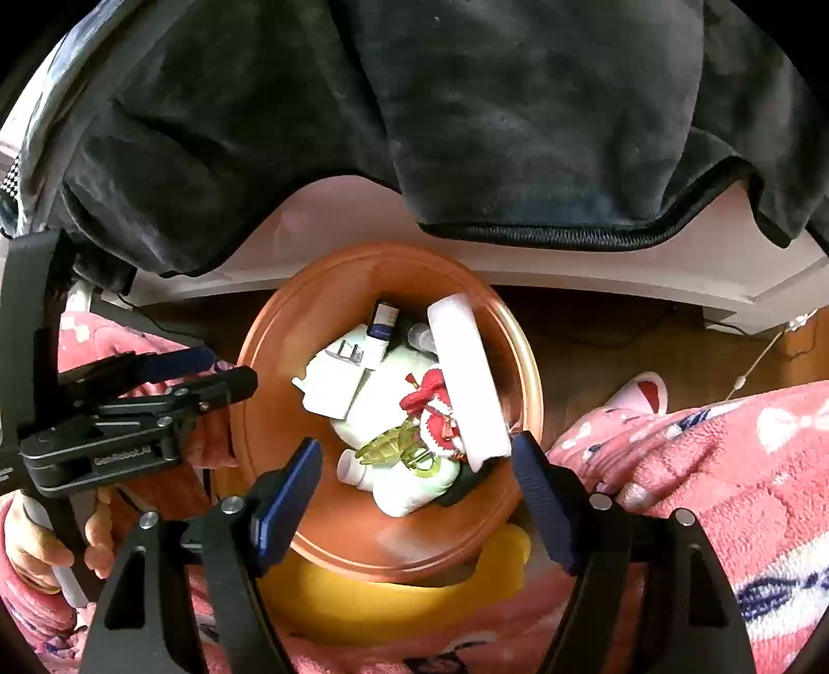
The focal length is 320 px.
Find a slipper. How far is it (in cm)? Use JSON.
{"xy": [643, 394], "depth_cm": 34.3}
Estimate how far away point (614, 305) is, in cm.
37.8
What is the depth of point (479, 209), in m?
0.117
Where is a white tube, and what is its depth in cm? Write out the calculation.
Location: (470, 387)
Edge pixels: (445, 298), (490, 456)
Apparent size = sqrt((490 - 445)^2 + (456 - 298)^2) = 164 px
Actual size: about 10.6 cm
Depth = focal length * actual size / apparent size = 320 * 10.6 / 164 = 20.7 cm
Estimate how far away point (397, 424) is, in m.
0.267
